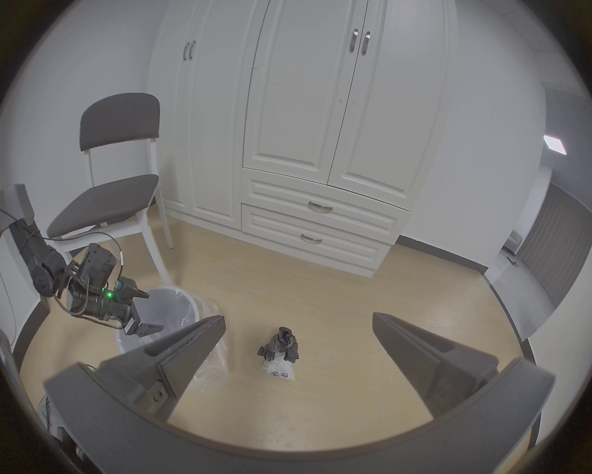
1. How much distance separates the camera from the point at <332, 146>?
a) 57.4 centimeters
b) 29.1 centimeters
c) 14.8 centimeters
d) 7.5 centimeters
a
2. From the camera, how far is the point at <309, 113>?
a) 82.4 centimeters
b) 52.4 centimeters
b
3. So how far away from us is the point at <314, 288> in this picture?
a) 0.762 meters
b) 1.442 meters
a
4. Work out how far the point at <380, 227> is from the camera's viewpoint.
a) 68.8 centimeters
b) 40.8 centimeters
a
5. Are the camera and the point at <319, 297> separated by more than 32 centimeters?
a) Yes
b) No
a
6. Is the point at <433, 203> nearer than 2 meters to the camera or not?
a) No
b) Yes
b
